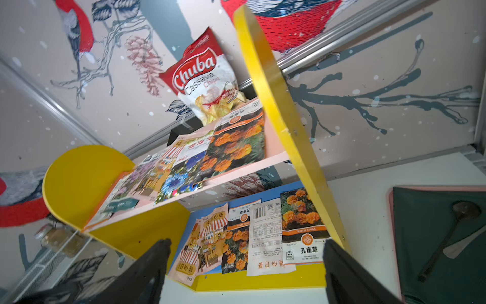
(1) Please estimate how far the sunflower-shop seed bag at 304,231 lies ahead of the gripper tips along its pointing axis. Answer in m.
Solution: Close to 0.204m.
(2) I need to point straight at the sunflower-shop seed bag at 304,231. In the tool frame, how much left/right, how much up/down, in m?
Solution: The gripper should go 0.134m to the right and 0.234m down.
